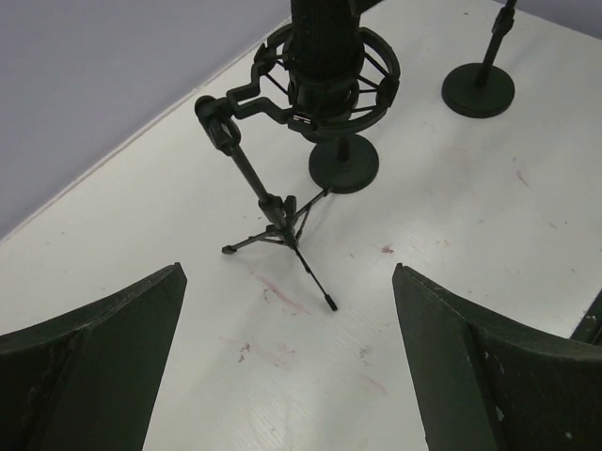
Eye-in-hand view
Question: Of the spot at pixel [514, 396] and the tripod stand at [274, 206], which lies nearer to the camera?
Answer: The spot at pixel [514, 396]

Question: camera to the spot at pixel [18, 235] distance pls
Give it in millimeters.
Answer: 596 mm

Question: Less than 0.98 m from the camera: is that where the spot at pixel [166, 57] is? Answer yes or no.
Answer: Yes

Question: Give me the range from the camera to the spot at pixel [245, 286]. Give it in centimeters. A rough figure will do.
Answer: 51 cm

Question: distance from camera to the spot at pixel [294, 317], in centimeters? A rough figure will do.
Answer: 48 cm

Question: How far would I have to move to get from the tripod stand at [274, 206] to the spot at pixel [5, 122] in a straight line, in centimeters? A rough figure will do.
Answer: 42 cm

